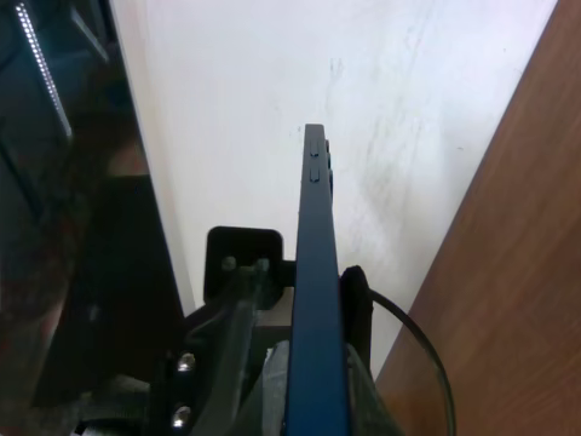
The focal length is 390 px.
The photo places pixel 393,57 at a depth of thirty-seven centimetres.
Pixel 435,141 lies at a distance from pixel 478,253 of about fifteen centimetres.
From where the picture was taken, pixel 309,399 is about six centimetres away.
